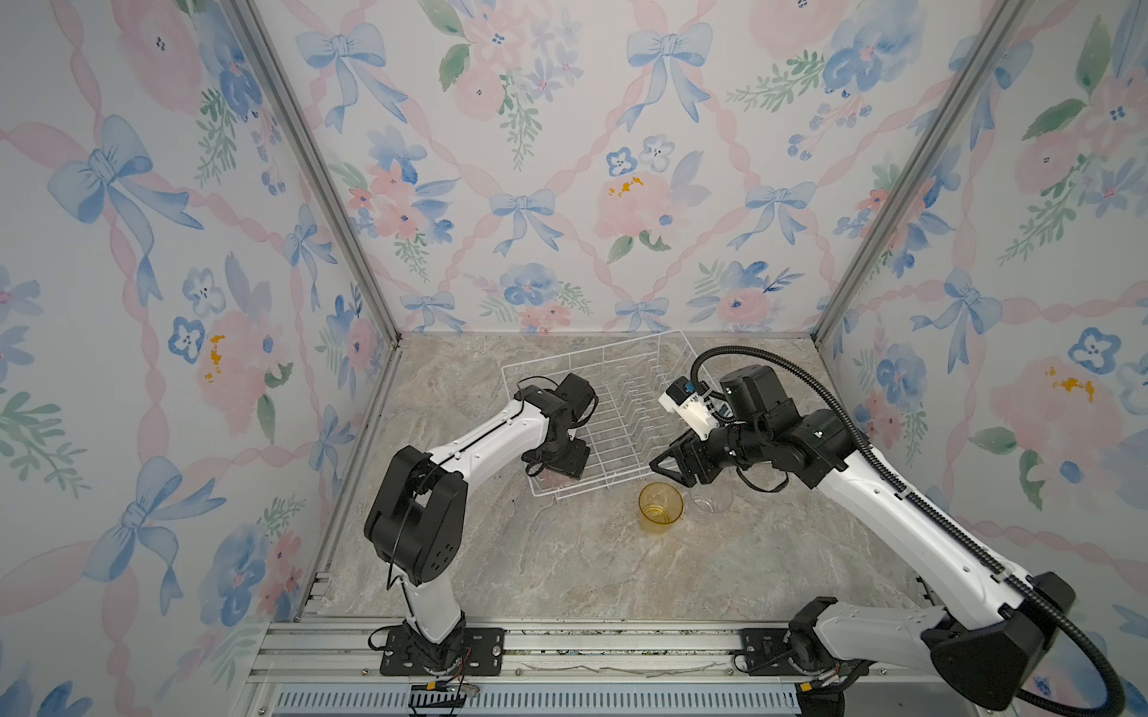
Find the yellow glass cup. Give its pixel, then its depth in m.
(660, 505), 0.912 m
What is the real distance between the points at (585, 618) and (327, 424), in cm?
66.3
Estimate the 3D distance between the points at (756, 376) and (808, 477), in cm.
12.9
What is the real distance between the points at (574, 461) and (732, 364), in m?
0.581
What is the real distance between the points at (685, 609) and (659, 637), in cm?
6.6
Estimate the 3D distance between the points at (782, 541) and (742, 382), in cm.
48.7
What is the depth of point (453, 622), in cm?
64.3
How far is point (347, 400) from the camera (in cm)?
106.4
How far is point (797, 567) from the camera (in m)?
0.851
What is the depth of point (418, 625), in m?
0.606
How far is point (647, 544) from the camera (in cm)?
87.5
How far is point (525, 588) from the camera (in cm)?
82.4
